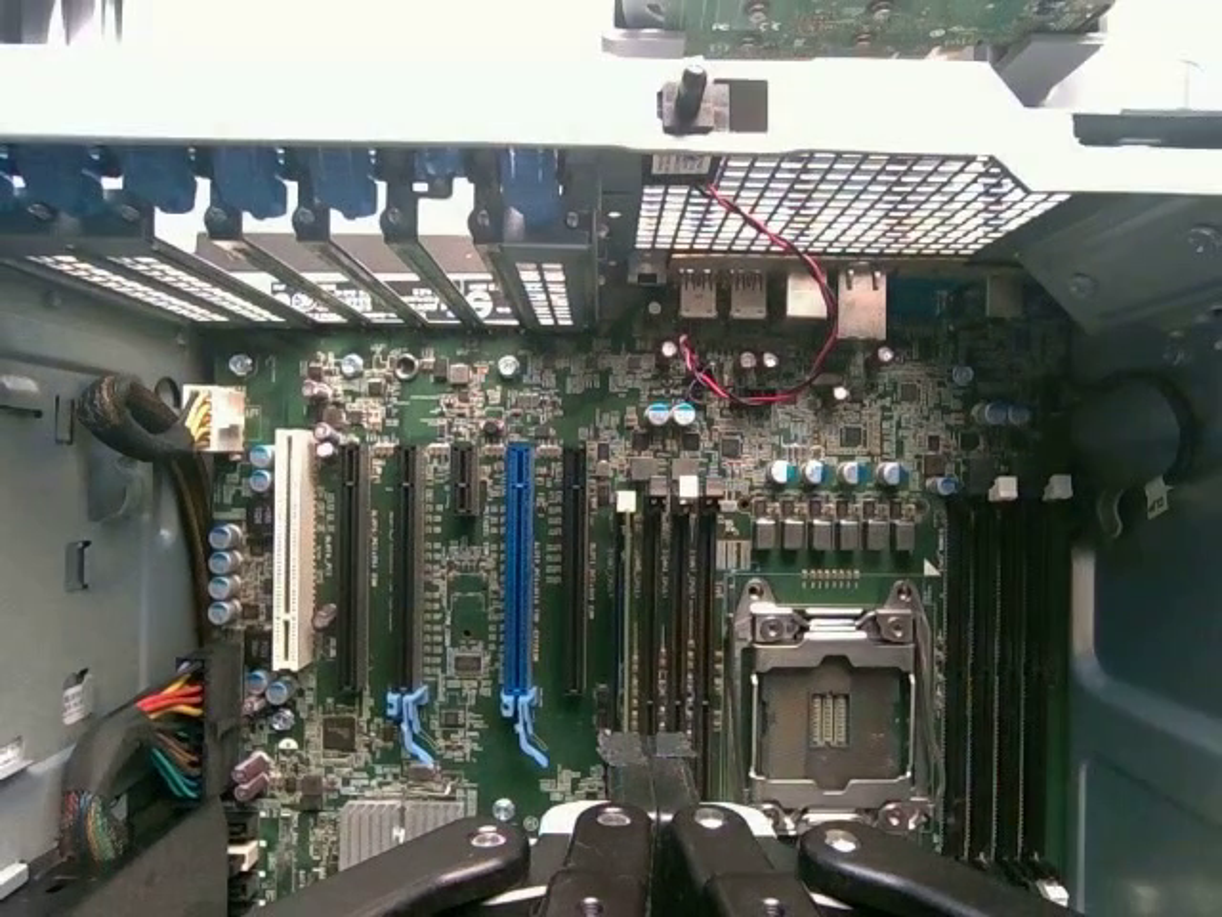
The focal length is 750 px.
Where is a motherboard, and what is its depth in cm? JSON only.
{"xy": [520, 549], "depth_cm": 27.3}
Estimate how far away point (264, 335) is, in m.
0.28
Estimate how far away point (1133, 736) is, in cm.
25.1
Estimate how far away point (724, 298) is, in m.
0.28
